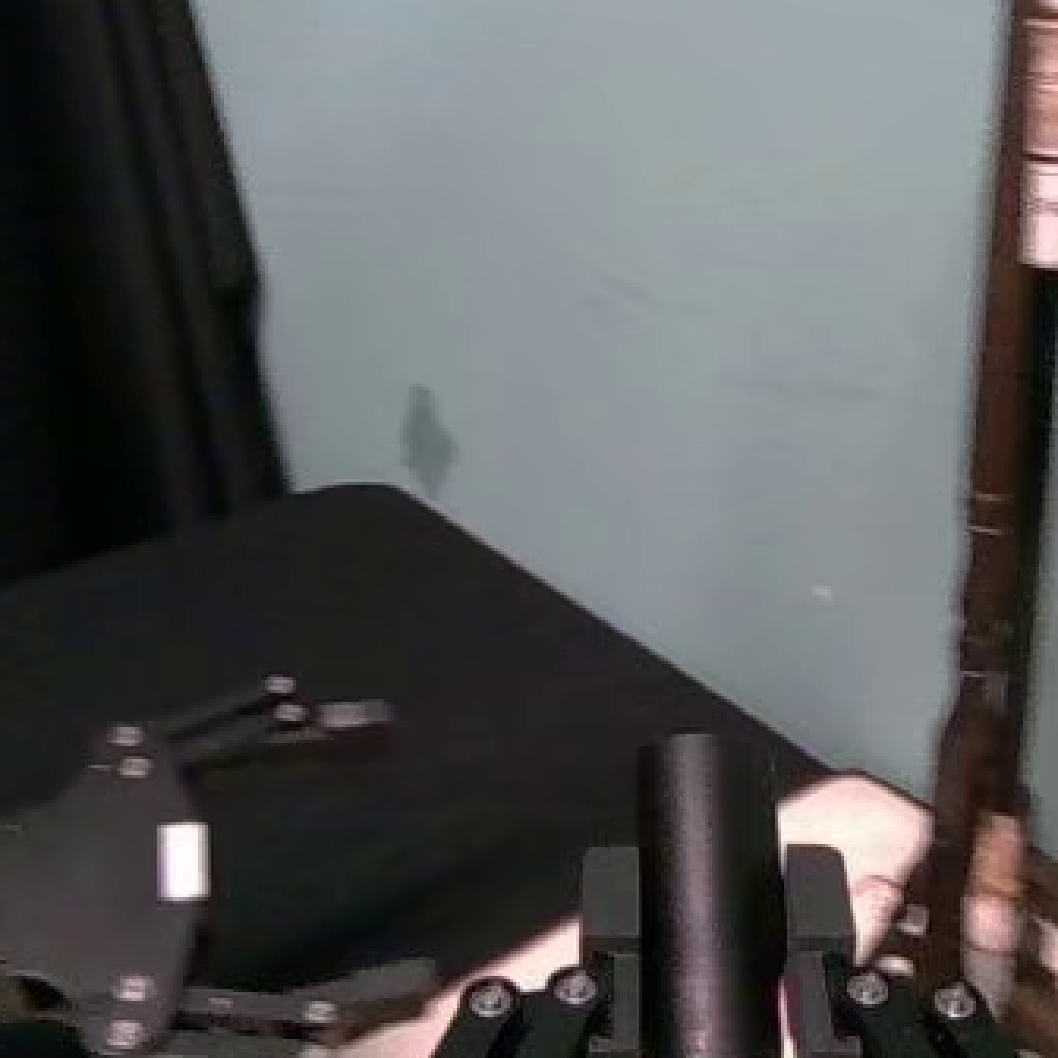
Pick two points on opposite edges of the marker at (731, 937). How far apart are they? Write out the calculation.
Actual size: about 1.7 cm
Edge pixels: (643, 939), (782, 936)
Apparent size = sqrt((782 - 643)^2 + (939 - 936)^2) = 139 px
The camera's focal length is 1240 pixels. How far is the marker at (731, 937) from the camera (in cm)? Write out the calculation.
Distance from the camera = focal length * actual size / apparent size = 1240 * 1.7 / 139 = 15.2 cm
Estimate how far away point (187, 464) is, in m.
0.91
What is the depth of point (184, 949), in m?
0.29
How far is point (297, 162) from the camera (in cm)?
78.4
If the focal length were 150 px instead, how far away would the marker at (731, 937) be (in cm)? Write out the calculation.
Distance from the camera = focal length * actual size / apparent size = 150 * 1.7 / 139 = 1.8 cm
